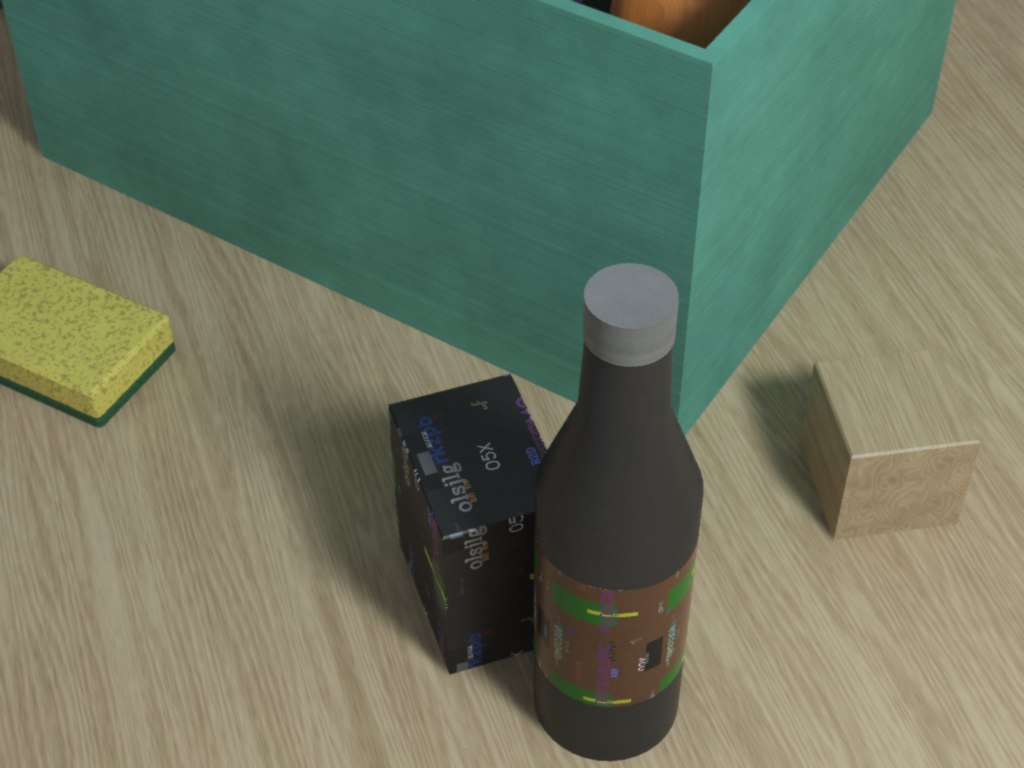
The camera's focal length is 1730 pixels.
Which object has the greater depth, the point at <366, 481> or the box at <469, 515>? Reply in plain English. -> The point at <366, 481>, I'd say.
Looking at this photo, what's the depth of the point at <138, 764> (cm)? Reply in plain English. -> I'd estimate 69.6 cm.
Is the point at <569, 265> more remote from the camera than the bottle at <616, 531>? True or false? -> true
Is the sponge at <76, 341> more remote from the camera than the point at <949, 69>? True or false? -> false
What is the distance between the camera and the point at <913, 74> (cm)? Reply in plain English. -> About 91.3 cm from the camera.
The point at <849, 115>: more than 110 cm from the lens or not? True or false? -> false
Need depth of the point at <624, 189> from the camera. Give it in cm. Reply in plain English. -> Around 71.9 cm.
